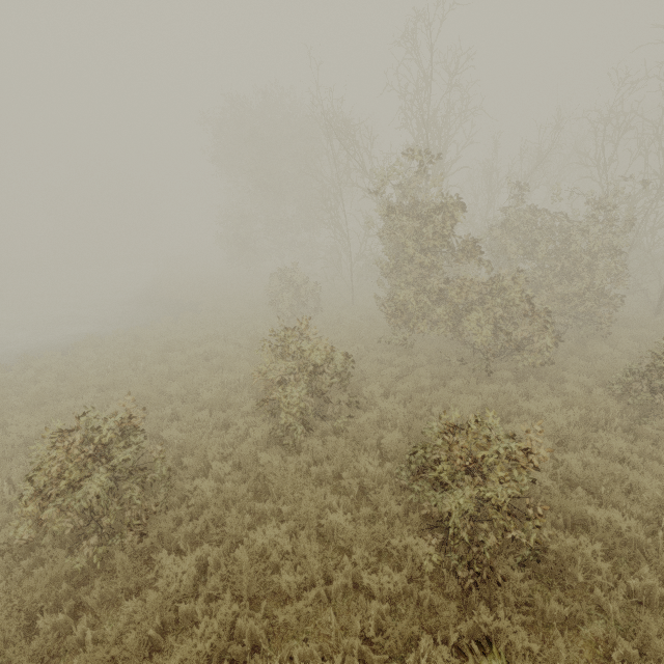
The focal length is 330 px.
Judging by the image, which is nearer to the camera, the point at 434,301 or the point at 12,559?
the point at 12,559

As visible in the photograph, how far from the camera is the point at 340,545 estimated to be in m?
4.79

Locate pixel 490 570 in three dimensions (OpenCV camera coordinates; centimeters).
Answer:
(197, 296, 413)

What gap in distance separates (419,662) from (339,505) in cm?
233

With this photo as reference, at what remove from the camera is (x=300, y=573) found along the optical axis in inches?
183

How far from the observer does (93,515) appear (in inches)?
224

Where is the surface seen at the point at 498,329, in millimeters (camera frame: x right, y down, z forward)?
(4820, -75, 9609)

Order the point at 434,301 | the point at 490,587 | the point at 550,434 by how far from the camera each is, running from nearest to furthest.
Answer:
the point at 490,587 < the point at 550,434 < the point at 434,301

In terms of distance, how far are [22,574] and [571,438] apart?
9937 millimetres

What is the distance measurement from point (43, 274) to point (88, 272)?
706 centimetres

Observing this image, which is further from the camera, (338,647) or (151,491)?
(151,491)

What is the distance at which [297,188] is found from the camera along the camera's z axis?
2666cm

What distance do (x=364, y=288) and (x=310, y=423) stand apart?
15801 mm

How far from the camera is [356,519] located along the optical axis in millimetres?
5410

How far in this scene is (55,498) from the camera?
17.0 ft

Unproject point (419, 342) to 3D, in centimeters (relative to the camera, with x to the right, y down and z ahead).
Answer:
(349, 43, 1321)

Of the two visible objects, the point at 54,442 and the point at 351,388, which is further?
the point at 351,388

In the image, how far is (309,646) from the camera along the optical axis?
3.86m

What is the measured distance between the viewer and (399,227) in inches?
401

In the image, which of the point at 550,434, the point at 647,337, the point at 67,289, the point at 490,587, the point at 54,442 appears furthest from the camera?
the point at 67,289

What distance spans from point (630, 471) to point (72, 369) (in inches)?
621

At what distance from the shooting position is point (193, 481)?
6.45 metres
